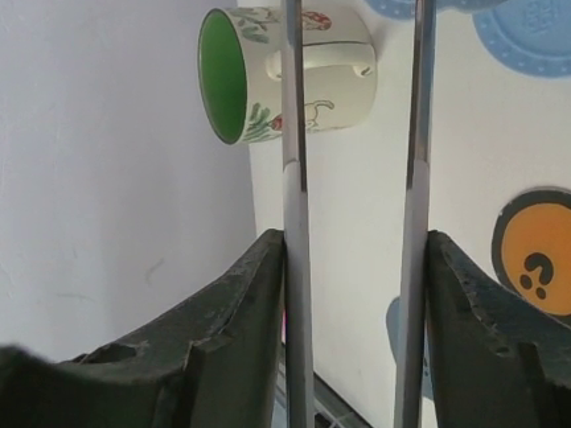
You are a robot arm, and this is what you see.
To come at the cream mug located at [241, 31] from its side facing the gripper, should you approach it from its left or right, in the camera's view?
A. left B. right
B
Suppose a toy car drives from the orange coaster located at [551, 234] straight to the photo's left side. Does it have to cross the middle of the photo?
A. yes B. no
A
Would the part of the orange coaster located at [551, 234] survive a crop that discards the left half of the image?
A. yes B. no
A
